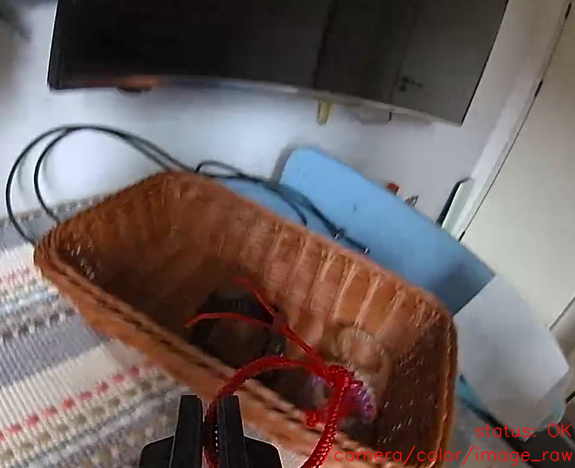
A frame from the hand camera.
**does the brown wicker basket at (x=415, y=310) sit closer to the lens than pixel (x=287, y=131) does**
Yes

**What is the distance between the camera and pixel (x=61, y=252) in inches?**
9.6 inches

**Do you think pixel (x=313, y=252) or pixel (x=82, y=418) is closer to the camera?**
Pixel (x=82, y=418)

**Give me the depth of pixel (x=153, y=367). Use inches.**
10.3 inches

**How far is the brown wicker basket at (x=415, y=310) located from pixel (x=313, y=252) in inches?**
4.1 inches

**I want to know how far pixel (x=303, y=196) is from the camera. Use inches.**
22.3 inches

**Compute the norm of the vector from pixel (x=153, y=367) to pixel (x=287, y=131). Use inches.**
17.5 inches

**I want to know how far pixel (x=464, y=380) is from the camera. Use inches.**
12.9 inches

